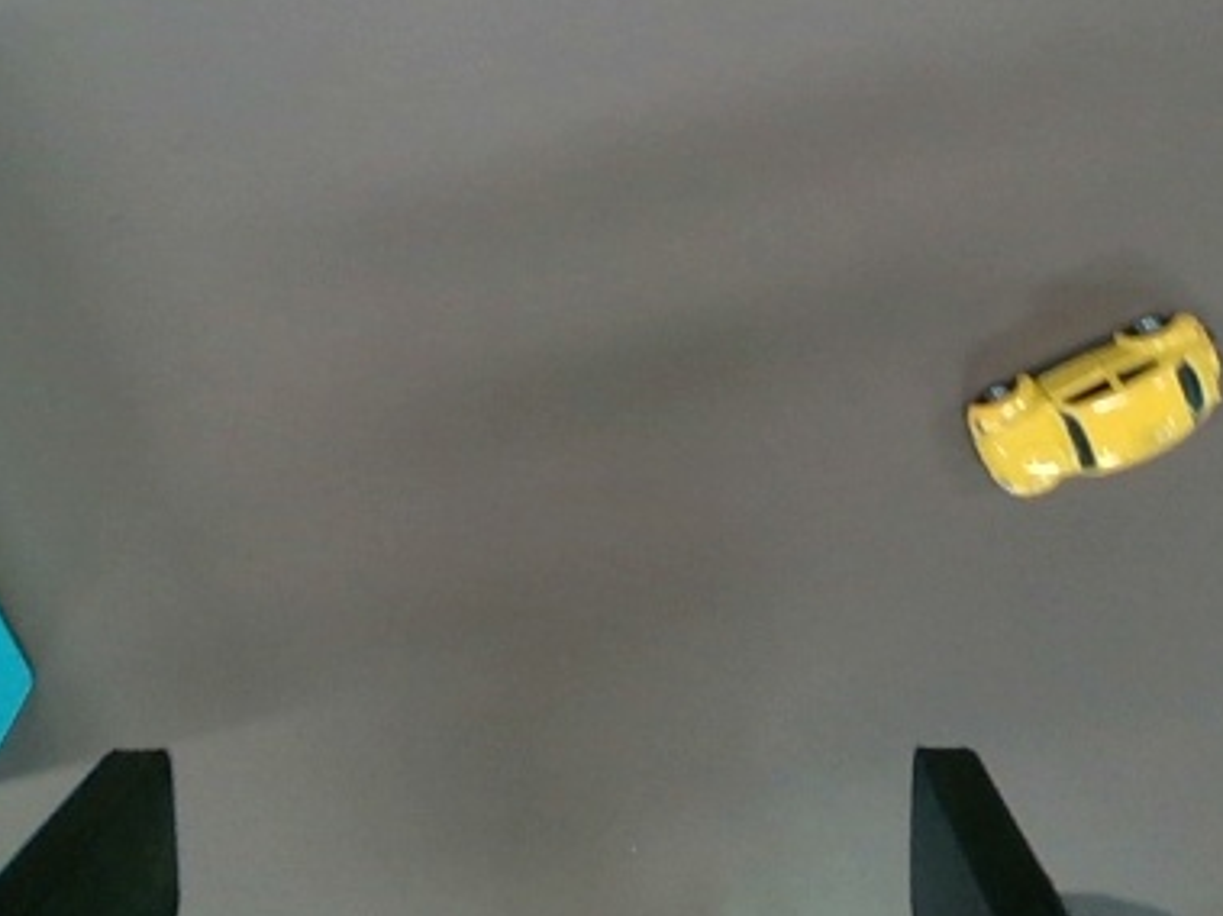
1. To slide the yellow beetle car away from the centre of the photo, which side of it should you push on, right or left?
Left
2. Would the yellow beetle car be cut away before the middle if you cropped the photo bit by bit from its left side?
No
